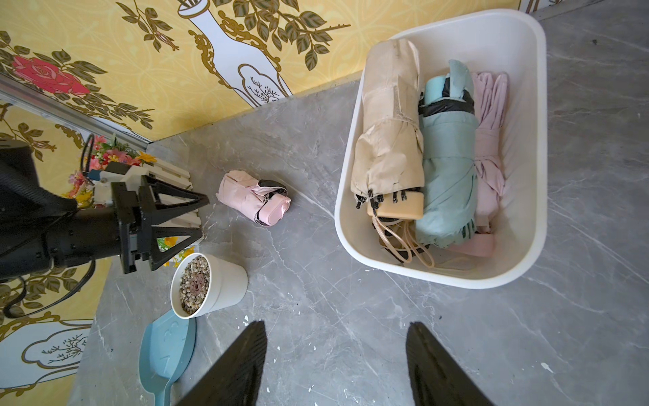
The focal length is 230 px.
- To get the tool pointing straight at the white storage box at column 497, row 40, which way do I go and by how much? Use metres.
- Right 0.161 metres; up 0.123 metres
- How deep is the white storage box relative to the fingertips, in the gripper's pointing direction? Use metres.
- Approximately 0.208 metres
